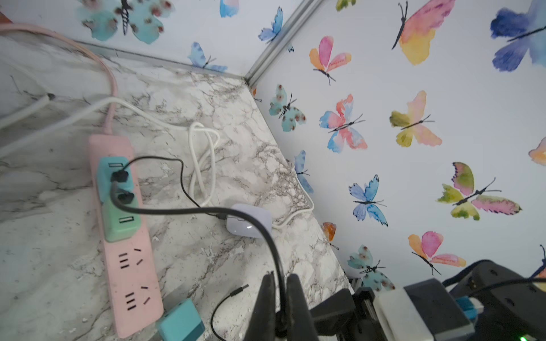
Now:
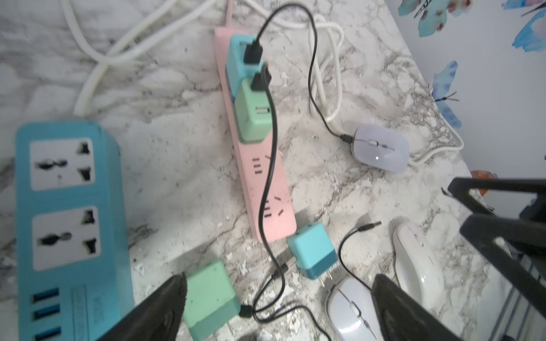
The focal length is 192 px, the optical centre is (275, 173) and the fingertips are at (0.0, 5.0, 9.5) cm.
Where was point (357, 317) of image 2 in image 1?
out of view
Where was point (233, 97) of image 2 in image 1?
[101, 201]
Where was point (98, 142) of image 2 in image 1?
out of view
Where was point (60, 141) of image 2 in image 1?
out of view
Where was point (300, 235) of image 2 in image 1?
[168, 316]
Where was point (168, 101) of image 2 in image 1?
[18, 205]
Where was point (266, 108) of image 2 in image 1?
[130, 217]
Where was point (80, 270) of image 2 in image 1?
out of view
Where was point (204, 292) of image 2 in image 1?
out of view
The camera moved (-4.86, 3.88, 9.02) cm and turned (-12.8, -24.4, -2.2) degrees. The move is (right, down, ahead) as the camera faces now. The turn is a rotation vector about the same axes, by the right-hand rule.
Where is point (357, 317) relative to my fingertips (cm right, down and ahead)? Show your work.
Same point in image 1: out of view, so can't triangulate
Estimated depth ≈ 20.9 cm
Right of the camera ≈ 9.0 cm
Down from the camera ≈ 14.7 cm
Offset = (right, down, depth) − fingertips = (9.0, 14.7, 20.9) − (0.0, 5.0, 9.5) = (9.0, 9.7, 11.4) cm
Would closing now pinch that exact spot? no
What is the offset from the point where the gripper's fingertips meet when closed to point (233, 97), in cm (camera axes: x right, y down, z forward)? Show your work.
Same point in image 1: (101, 201)
Lens distortion: small, but non-square pixels can throw off triangulation
Estimated depth ≈ 19.0 cm
Right of the camera ≈ -4.2 cm
Down from the camera ≈ -7.1 cm
Offset = (right, down, depth) − fingertips = (-4.2, -7.1, 19.0) − (0.0, 5.0, 9.5) = (-4.2, -12.1, 9.5) cm
Would closing now pinch that exact spot? no
